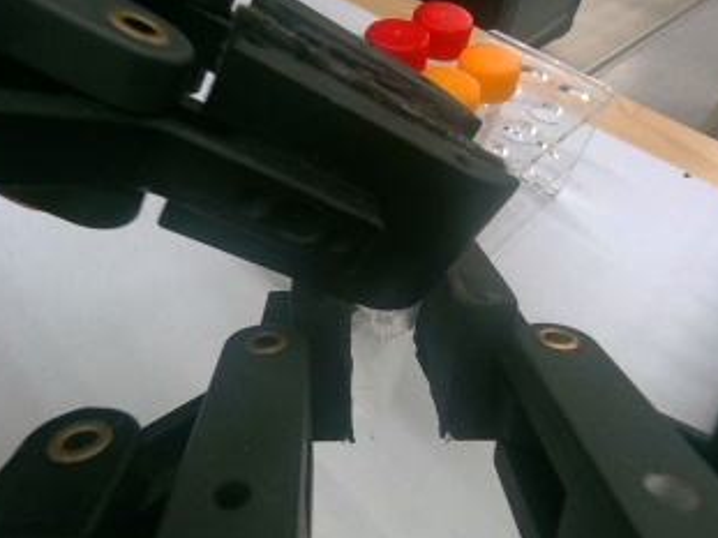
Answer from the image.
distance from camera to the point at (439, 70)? ~6.1 inches
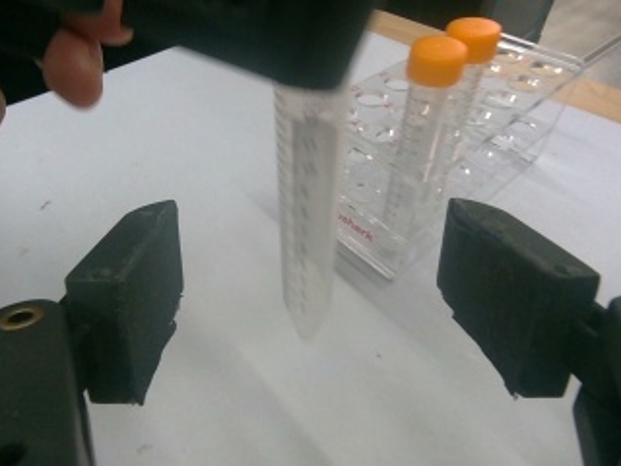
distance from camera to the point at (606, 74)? ~72.5 inches
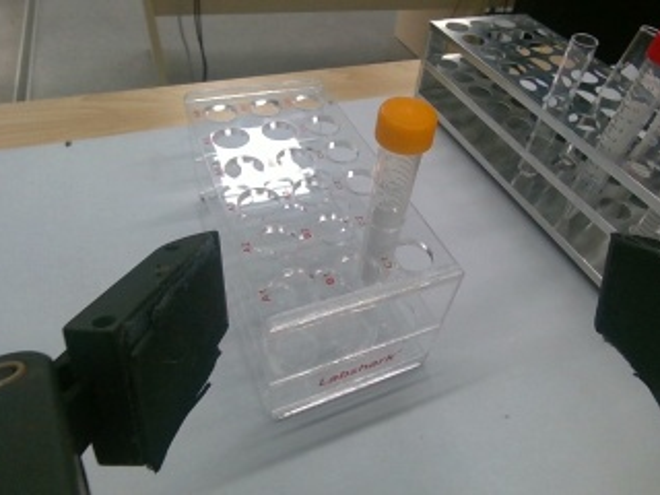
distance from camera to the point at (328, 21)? ~91.7 inches
